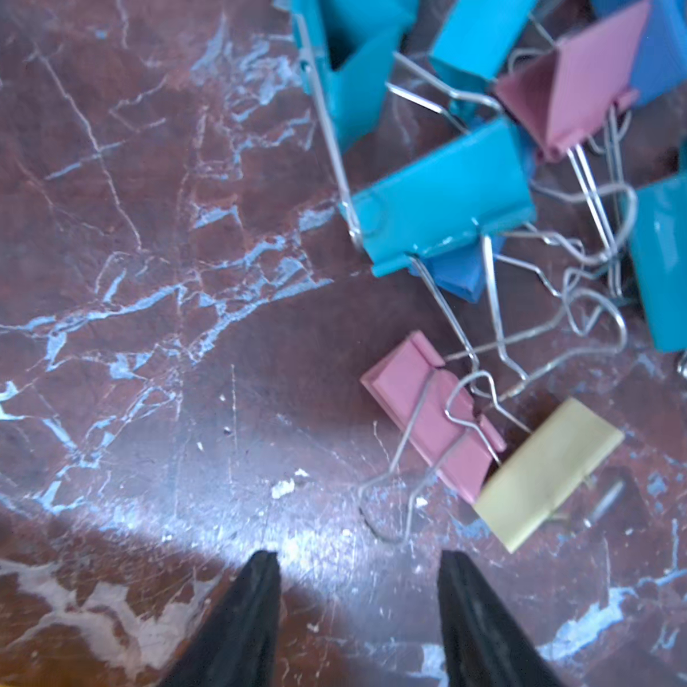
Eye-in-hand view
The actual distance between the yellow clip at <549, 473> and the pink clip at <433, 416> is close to 0.042 m.
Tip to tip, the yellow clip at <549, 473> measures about 0.050 m.
